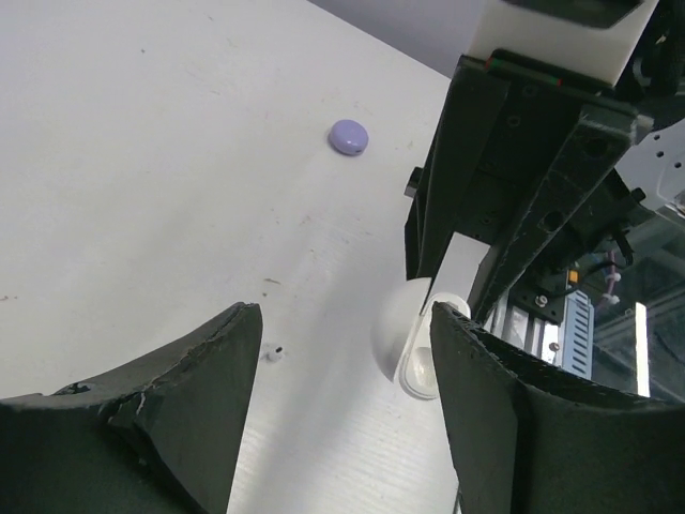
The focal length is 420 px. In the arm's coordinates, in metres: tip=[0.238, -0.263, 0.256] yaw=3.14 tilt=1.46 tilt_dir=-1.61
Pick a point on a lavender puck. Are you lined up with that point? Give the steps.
Lavender puck: at (348, 136)
Spot straight below the gripper: (263, 436)
Offset right in the picture ≈ 0.062 m
Offset up in the picture ≈ 0.348 m
Picture right, in the arm's axes = (cos(yaw), sin(yaw)) = (cos(3.14), sin(3.14)) = (-1.000, 0.002)
Picture up, in the arm's axes = (-sin(yaw), cos(yaw)) = (-0.002, -1.000)
Move = offset right · picture right + offset up · picture up = 0.062 · (-1.000, 0.002) + 0.348 · (-0.002, -1.000) = (-0.063, -0.348) m
New position = tip + move = (0.238, -0.263) + (-0.063, -0.348) = (0.175, -0.611) m
Distance to move = √((-0.063)² + (-0.348)²) = 0.354 m
Lined up (within 0.02 m)? 0.354 ≥ 0.02, so no
